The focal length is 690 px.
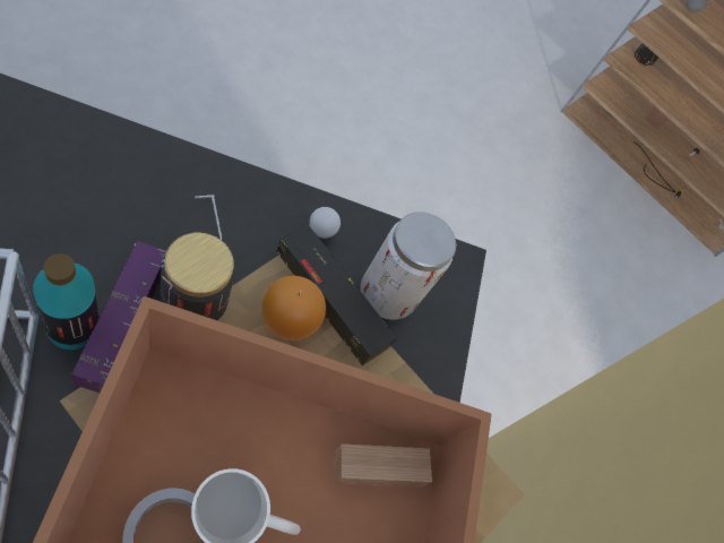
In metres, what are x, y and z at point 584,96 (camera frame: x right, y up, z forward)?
(0.822, 0.648, 2.622)

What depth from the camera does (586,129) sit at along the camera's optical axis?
2541 mm

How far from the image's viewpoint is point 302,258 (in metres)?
0.896

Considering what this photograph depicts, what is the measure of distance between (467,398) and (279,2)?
1.529 meters

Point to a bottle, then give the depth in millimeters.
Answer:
(66,301), 701 millimeters

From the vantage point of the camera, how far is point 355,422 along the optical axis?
847 millimetres

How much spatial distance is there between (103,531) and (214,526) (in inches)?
4.64

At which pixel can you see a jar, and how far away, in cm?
(198,275), 77.1 cm

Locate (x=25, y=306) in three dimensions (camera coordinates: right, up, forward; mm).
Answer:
(-403, -41, 804)

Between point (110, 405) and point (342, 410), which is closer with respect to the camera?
point (110, 405)

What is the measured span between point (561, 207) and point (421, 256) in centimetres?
166.6

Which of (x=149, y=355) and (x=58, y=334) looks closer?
(x=58, y=334)

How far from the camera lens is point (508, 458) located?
152.6cm

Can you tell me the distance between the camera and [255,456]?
794 mm

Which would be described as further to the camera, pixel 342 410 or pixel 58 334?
pixel 342 410

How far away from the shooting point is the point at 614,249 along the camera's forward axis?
2325mm

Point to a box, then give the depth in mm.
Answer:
(118,316), 790 mm

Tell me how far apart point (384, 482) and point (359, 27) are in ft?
6.687

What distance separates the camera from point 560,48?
8.995ft

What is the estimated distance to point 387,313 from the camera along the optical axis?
0.911 metres
